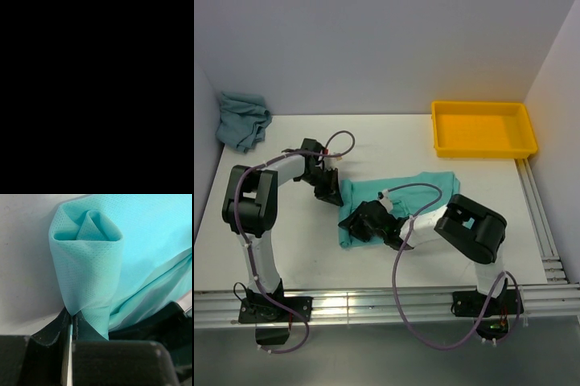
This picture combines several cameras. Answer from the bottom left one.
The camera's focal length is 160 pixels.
**How much do the fingers need to go left or right to get in line with the tube at pixel [85, 234] (cm)? Round it.**
Right: 1 centimetre

**Tell me the distance from the camera to the tube at pixel [85, 234]. I need it in cm. Round it.**
10 centimetres

